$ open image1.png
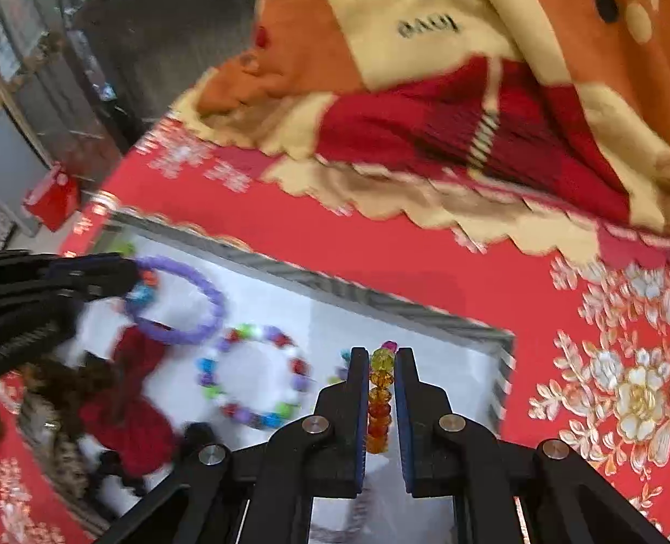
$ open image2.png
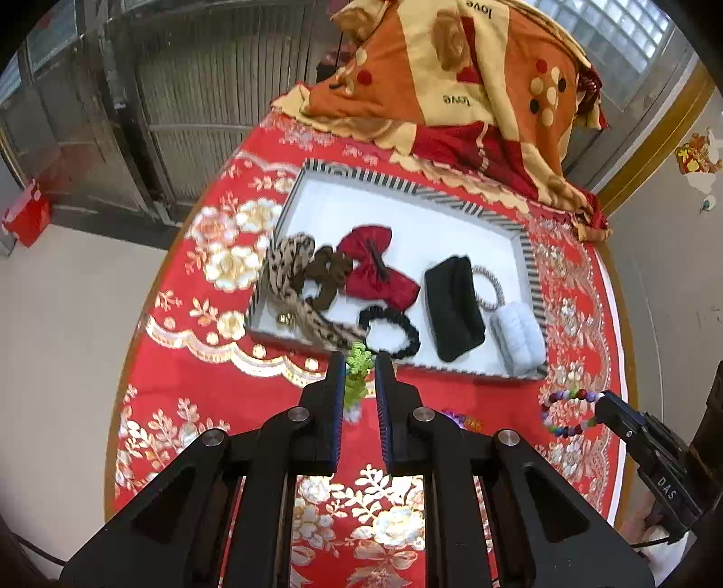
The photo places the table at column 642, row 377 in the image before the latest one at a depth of 14.3 cm.
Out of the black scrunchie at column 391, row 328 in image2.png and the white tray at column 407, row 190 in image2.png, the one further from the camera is the white tray.
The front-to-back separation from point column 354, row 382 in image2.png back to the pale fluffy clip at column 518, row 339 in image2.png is 14.1 cm.
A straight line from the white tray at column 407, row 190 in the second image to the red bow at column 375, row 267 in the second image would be 13.0 cm long.
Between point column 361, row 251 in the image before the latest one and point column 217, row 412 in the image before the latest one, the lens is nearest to point column 217, row 412 in the image before the latest one.
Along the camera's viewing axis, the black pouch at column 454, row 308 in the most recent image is 27.1 cm out.
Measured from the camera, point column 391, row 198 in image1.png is 24.5 cm away.
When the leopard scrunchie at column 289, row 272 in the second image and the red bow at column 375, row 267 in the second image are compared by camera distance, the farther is the red bow.
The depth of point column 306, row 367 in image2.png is 25.6 cm.
